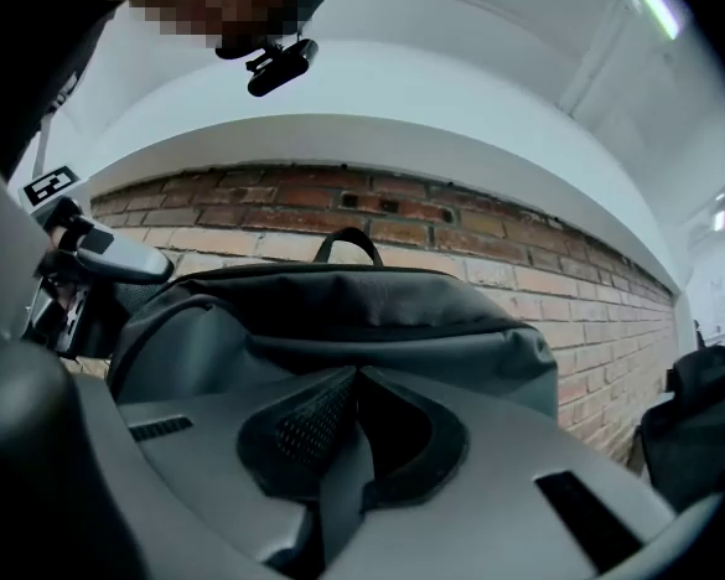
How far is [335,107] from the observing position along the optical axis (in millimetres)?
212

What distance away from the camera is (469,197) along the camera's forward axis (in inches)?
14.00

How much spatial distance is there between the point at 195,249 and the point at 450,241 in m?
0.49

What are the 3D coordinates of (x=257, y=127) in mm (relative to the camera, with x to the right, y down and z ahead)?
(-180, -275, 226)

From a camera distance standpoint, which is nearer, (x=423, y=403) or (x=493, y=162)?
(x=423, y=403)

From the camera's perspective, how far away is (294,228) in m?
0.31

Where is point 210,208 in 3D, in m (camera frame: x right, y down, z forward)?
(-0.329, -0.171, 0.313)

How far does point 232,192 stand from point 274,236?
176mm

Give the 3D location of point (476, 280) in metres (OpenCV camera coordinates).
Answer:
(0.202, -0.015, 0.301)

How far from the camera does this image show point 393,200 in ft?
1.11

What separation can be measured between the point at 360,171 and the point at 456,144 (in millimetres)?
201

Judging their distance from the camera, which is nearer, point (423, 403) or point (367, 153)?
point (423, 403)

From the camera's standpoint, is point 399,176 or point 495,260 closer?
point 495,260

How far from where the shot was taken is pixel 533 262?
0.32 metres

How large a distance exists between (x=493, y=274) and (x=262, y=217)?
0.45m

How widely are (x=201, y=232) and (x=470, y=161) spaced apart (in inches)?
20.85

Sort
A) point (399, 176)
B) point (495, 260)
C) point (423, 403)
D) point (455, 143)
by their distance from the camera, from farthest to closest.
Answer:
point (399, 176) > point (495, 260) > point (455, 143) > point (423, 403)

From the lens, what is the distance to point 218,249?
28.8 cm

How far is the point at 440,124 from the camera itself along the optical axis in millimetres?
216

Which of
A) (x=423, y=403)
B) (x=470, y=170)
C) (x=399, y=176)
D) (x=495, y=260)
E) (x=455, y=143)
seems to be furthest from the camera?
(x=399, y=176)

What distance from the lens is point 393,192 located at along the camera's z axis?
0.34 metres

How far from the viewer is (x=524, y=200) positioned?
30.9 cm

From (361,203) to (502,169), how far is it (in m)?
0.28
